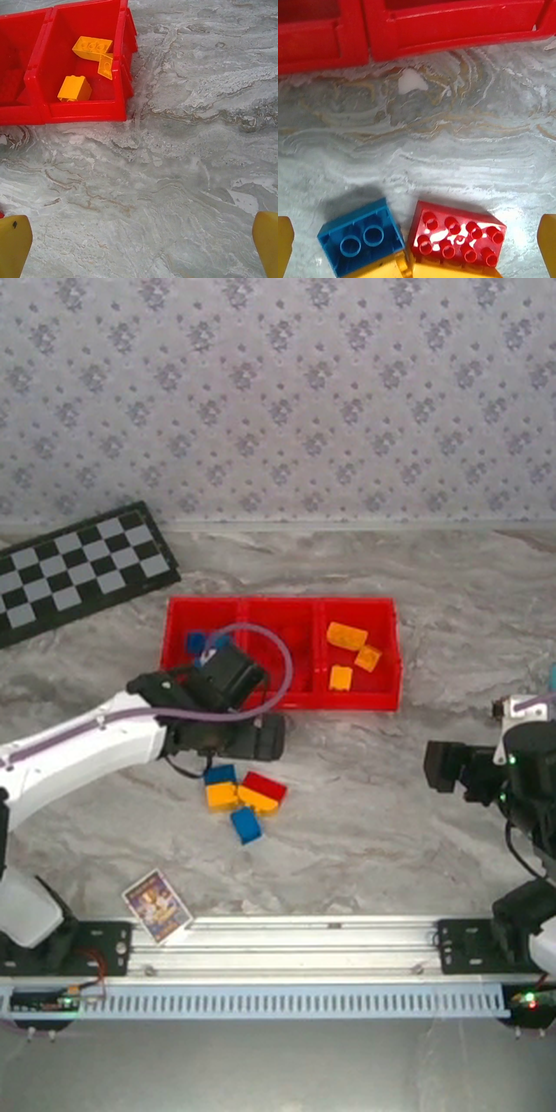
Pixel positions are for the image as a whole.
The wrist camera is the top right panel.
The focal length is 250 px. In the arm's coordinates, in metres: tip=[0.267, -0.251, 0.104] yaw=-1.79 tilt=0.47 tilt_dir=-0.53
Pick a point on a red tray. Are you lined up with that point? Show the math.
Red tray: at (457, 25)
Going straight down, the gripper lands at: (395, 184)
Error right in the image ≈ 0.031 m
Error up in the image ≈ 0.098 m
Image right, in the arm's axes = (cos(yaw), sin(yaw)) = (cos(-1.79), sin(-1.79)) = (-0.217, -0.976)
Image up, in the arm's axes = (-sin(yaw), cos(yaw)) = (0.976, -0.217)
Move = error right × image right + error up × image up = 0.031 × (-0.217, -0.976) + 0.098 × (0.976, -0.217) = (0.089, -0.052) m
Target = tip + move = (0.267, -0.251) + (0.089, -0.052) = (0.356, -0.303) m
Distance to move = √(0.089² + (-0.052)²) = 0.103 m
Lined up (within 0.02 m)? 0.103 ≥ 0.02, so no
